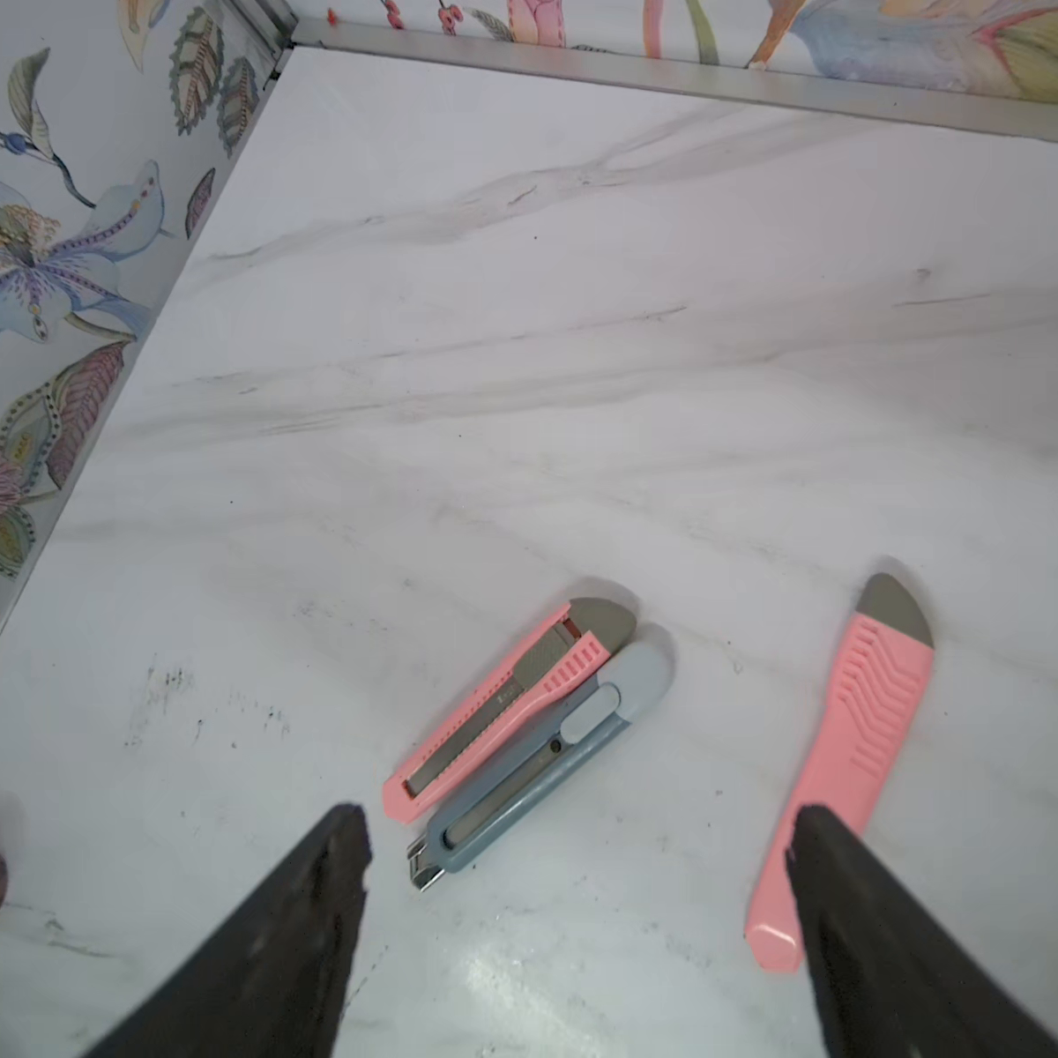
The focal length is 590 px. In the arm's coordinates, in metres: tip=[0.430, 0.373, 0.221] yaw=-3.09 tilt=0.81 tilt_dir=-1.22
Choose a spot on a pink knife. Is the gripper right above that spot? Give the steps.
Pink knife: pixel (880, 674)
Spot straight below the gripper: (704, 754)
Offset right in the image ≈ 0.077 m
Offset up in the image ≈ 0.033 m
Image right, in the arm's axes = (cos(yaw), sin(yaw)) = (cos(-3.09), sin(-3.09)) = (-0.999, -0.052)
Image up, in the arm's axes = (-sin(yaw), cos(yaw)) = (0.052, -0.999)
Move = offset right × image right + offset up × image up = 0.077 × (-0.999, -0.052) + 0.033 × (0.052, -0.999) = (-0.075, -0.037) m
Target = tip + move = (0.430, 0.373) + (-0.075, -0.037) = (0.355, 0.336) m
Distance to move = √((-0.075)² + (-0.037)²) = 0.084 m
Lined up (within 0.02 m)? 0.084 ≥ 0.02, so no
